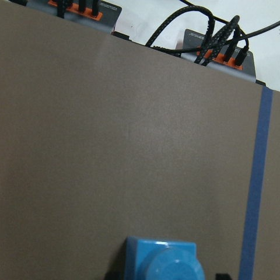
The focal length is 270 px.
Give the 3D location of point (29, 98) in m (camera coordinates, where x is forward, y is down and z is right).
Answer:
(0.185, -0.028, -0.075)

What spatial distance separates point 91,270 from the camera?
16.2 centimetres

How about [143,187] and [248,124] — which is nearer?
[143,187]

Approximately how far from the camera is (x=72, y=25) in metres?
0.209

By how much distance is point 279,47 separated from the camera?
1.254 feet

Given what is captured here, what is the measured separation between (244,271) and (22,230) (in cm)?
14.4

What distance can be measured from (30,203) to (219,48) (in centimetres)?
21.3

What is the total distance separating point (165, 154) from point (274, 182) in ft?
0.282

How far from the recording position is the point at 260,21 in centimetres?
39.1

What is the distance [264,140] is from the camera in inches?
8.24

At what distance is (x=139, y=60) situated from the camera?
0.210 metres

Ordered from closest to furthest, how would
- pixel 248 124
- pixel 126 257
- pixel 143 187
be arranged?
pixel 126 257
pixel 143 187
pixel 248 124

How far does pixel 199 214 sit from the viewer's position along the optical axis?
0.601ft

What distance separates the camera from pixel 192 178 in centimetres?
19.0

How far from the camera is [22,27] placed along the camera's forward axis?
0.200 m

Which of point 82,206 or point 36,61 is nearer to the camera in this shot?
point 82,206

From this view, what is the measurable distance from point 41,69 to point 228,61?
0.218 metres

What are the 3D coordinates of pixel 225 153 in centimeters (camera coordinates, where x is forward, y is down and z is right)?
(20.0, 1.0, 6.4)

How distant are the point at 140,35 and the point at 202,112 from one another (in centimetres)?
18.5

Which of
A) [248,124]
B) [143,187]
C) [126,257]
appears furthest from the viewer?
[248,124]

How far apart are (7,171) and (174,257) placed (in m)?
0.113

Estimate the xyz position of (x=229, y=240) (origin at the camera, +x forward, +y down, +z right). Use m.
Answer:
(0.182, 0.068, 0.061)
